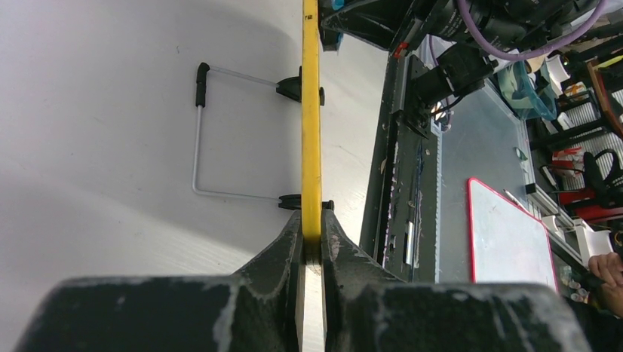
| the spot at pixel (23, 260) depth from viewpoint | 23.4 centimeters |
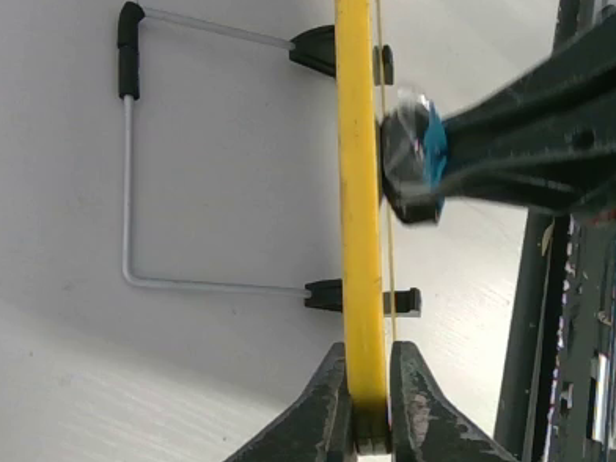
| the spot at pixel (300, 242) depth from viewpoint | 38.6 centimeters |
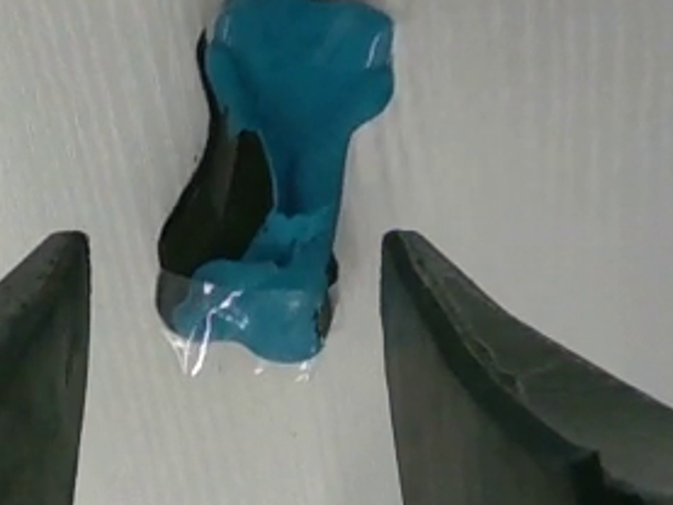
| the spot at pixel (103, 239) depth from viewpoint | 21.9 centimeters |
